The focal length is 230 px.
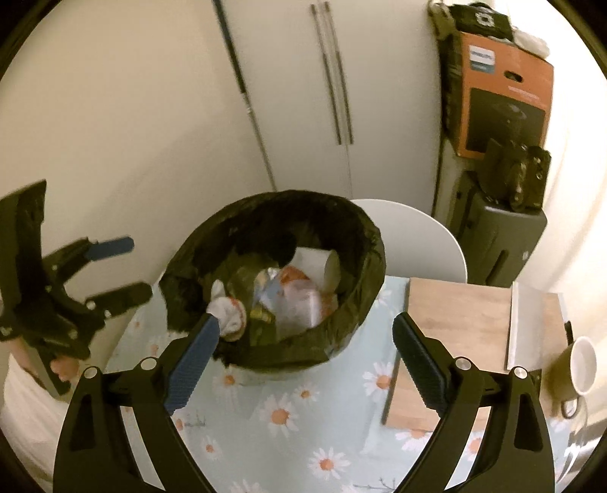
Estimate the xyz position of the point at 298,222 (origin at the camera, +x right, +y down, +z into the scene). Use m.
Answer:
(-0.007, -0.048, 0.373)

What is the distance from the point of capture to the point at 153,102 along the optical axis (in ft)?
1.527

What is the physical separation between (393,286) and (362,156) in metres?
0.968

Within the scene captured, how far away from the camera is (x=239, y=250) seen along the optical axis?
372mm

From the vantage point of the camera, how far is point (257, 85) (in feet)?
3.289

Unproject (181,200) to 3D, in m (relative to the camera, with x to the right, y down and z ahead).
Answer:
(-0.368, -0.156, 0.632)

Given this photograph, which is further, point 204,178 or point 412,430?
point 204,178

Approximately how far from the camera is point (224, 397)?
0.311 m

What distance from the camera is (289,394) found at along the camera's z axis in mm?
302

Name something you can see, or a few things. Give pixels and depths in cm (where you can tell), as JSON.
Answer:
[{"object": "daisy-print tablecloth", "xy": [288, 412], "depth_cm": 28.2}, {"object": "olive mug", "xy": [574, 369]}, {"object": "black-lined trash bin", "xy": [364, 243], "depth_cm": 22.9}, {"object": "wooden board", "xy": [455, 315], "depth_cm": 30.7}, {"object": "white paper cup", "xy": [317, 261], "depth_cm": 33.8}]

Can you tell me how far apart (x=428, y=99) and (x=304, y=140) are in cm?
70.0

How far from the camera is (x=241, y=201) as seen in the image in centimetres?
33.7

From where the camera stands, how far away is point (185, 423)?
27.9cm

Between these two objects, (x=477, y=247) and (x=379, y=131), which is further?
(x=379, y=131)

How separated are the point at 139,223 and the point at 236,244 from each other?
356 mm

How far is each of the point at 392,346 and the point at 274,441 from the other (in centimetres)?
22.9

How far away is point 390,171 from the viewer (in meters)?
1.167

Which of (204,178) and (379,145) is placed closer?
(204,178)
